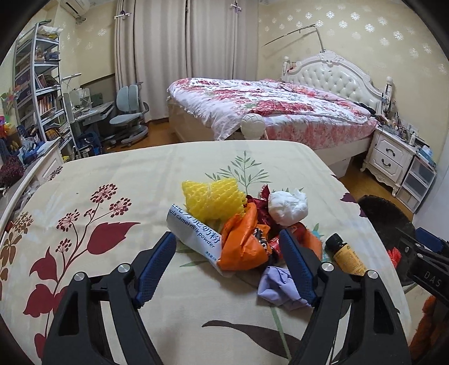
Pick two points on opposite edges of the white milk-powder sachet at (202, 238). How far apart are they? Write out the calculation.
True span ≈ 2.9 cm
Opposite edges: (193, 250), (211, 228)
Span in pixels = √((211 - 193)² + (250 - 228)²) = 28 px
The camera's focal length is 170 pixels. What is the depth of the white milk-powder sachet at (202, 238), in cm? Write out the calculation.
Distance from the camera = focal length · true span / span in pixels = 170 · 2.9 / 28 = 17.6 cm
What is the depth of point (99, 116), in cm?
145.0
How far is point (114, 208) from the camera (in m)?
0.224
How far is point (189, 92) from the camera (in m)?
1.192
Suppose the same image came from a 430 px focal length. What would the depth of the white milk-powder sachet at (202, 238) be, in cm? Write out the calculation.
Distance from the camera = focal length · true span / span in pixels = 430 · 2.9 / 28 = 44.5 cm
